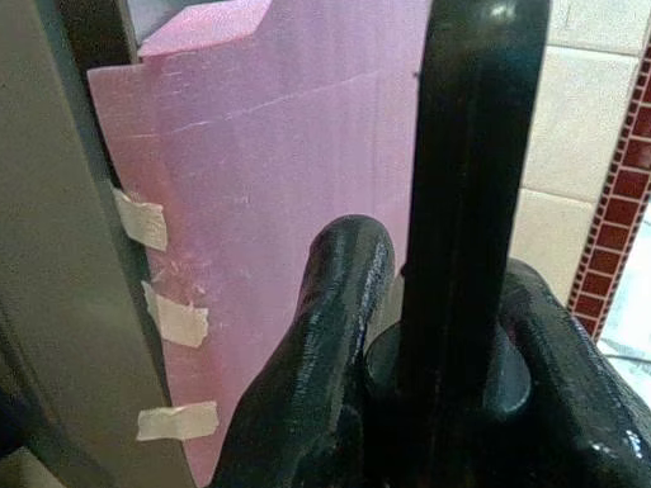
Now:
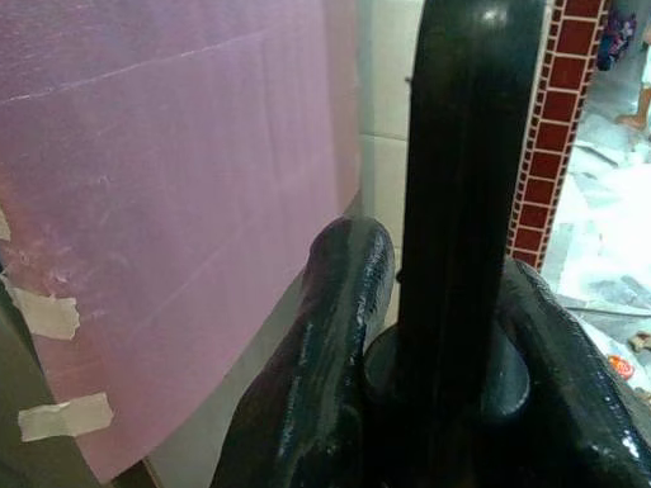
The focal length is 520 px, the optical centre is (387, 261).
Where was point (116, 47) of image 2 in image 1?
[269, 81]
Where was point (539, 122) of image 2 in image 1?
[619, 169]
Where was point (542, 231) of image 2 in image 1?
[612, 277]
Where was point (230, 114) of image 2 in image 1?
[344, 146]
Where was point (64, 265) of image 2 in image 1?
[204, 277]
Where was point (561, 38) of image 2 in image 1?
[648, 89]
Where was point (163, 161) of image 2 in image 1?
[289, 186]
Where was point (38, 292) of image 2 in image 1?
[178, 300]
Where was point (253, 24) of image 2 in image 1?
[371, 64]
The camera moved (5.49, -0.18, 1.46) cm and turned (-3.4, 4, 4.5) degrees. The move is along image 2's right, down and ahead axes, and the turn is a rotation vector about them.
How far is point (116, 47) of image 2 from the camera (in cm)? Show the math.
In image 1: (269, 81)
Lens distortion: small
Corrected for the turn = (269, 81) rotated by (3.4, -4, -4.5) degrees = (211, 54)
Parallax in x = 211 − 116 = 95 px
Pixels from centre = 211 − 387 = -176 px
Depth = (focal length × move right − pixels from centre × move ahead) / parallax = (520 × 5.49 − (-176) × 1.46) / 95 = (2854.8 − (-256.96)) / 95 = 3111.76 / 95 = 32.8 cm
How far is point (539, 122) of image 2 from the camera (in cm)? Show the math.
In image 1: (619, 169)
Lens distortion: small
Corrected for the turn = (619, 169) rotated by (3.4, -4, -4.5) degrees = (571, 123)
Parallax in x = 571 − 539 = 32 px
Pixels from centre = 571 − 387 = 184 px
Depth = (focal length × move right − pixels from centre × move ahead) / parallax = (520 × 5.49 − 184 × 1.46) / 32 = (2854.8 − 268.64) / 32 = 2586.16 / 32 = 80.8 cm
